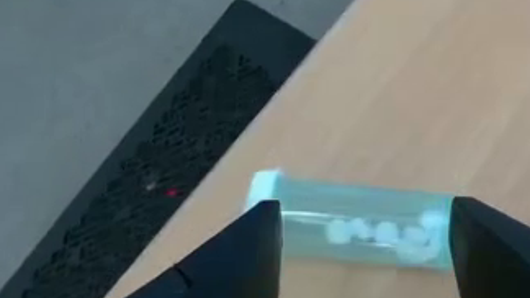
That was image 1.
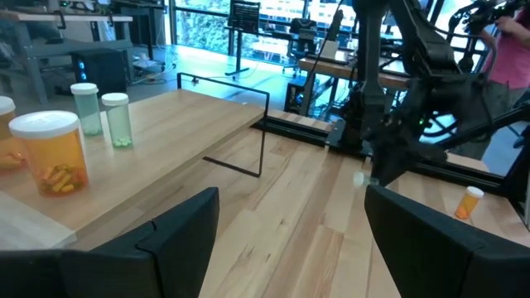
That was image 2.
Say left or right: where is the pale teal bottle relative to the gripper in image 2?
left
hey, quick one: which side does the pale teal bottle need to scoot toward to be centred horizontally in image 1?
left
